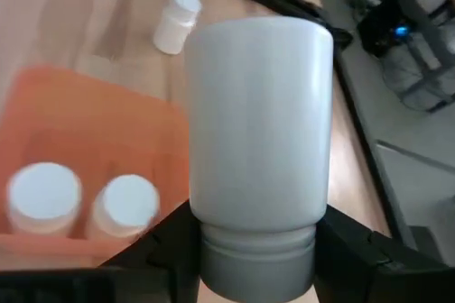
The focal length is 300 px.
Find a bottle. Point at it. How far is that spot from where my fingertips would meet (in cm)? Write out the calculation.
Where the fingertips would meet: pixel (259, 212), depth ≈ 10.9 cm
Bottle: pixel (259, 59), depth ≈ 7.0 cm
Forward = object depth − fingertip depth = 7.0 − 10.9 = -3.9 cm
Right of the fingertips ≈ -0.4 cm
Down from the fingertips ≈ -4.3 cm
Total distance = √(forward² + right² + down²) = √((-3.9)² + (-0.4)² + (-4.3)²) = 5.8 cm
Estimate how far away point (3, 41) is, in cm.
27.7
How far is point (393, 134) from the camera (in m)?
2.565
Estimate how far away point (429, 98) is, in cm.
339.4
